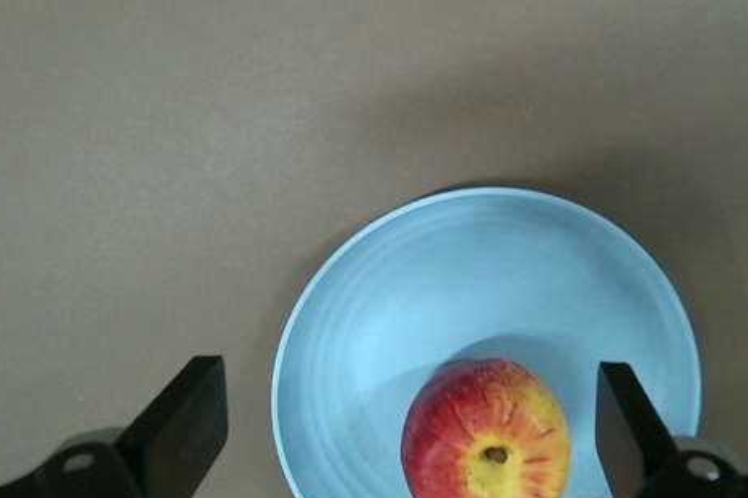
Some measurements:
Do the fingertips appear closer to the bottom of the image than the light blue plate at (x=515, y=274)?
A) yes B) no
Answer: A)
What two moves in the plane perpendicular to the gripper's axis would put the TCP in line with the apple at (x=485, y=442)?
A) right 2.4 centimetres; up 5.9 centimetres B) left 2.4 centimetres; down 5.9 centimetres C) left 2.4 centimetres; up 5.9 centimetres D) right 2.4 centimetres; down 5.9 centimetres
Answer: D)
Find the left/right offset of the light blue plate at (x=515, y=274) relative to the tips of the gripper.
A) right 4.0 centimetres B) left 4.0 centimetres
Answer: A)
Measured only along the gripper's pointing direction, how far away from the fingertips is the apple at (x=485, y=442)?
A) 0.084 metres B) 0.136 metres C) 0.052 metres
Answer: A)
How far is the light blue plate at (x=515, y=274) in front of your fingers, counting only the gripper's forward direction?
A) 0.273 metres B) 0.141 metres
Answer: B)
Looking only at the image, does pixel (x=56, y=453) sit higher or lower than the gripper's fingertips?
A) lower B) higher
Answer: A)
